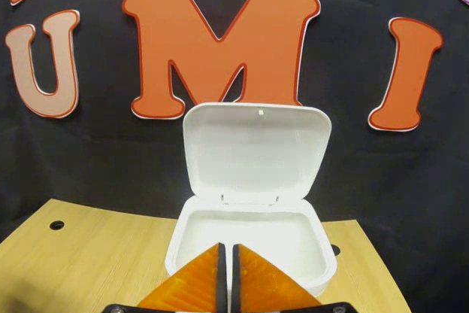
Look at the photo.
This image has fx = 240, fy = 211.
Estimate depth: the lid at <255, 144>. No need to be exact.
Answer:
Around 33 cm.
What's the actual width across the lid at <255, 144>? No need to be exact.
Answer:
Around 20 cm.
